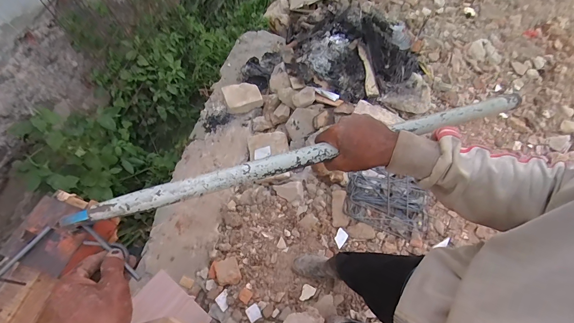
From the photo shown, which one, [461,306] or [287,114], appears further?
[287,114]

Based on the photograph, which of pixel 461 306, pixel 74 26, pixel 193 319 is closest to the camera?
pixel 461 306

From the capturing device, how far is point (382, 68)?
5.927 ft

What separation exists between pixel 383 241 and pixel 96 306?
128.2 cm

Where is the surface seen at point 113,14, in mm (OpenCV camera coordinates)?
(-1072, -905, 1821)

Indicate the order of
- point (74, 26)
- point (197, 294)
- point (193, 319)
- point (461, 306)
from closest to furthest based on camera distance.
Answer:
point (461, 306) → point (193, 319) → point (197, 294) → point (74, 26)

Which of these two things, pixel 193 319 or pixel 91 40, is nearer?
pixel 193 319

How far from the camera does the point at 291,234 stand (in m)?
1.403

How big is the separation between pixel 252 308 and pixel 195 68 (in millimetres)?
1709

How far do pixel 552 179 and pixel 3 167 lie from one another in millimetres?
1867

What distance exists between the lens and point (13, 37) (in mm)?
1387

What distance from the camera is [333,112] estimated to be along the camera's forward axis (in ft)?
5.296

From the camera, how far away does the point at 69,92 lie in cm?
157.2

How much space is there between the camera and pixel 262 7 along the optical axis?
2.530 meters

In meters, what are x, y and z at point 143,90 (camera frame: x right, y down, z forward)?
(-0.967, -0.478, 1.990)

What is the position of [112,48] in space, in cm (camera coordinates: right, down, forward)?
(-106.2, -68.5, 179.5)

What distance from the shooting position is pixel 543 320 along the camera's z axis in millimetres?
216

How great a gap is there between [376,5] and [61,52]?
2.168 m

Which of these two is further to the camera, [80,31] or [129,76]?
[129,76]

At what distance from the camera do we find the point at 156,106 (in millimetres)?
1975

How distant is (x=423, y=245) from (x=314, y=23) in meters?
1.554

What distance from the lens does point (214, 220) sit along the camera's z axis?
1.430 m

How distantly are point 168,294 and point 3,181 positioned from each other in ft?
3.119
